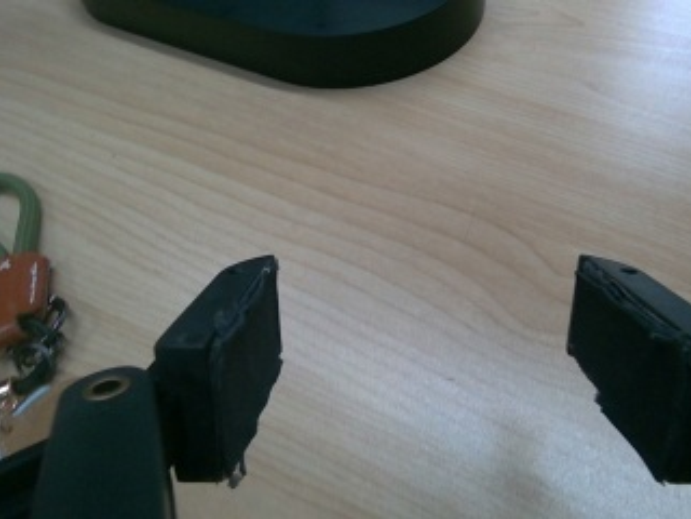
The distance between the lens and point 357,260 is 18.3 cm.
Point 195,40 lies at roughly 27.1 cm from the camera.
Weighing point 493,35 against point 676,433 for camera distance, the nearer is point 676,433.
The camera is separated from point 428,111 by 22.3 cm.
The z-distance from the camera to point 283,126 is 23.3 cm.
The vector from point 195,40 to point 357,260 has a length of 17.6 cm.
